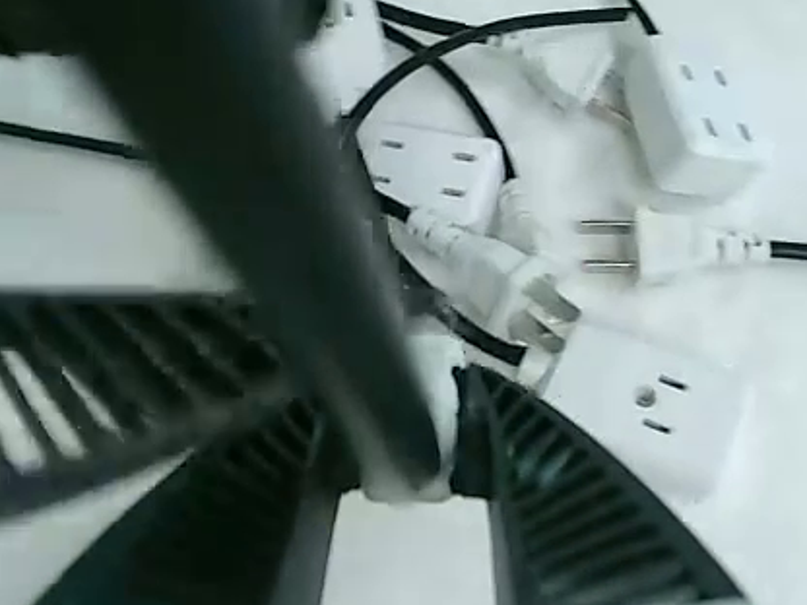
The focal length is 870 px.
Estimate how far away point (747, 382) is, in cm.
21.2
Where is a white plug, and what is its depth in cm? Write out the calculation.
Position in the image: (664, 408)
Endpoints: (547, 376), (731, 444)
Span in pixels = √((731 − 547)² + (444 − 376)²) = 196 px
Real span ≈ 4.5 cm
Depth = focal length × real span / span in pixels = 870 × 4.5 / 196 = 20.0 cm
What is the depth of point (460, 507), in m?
0.218
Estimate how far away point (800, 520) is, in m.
0.216
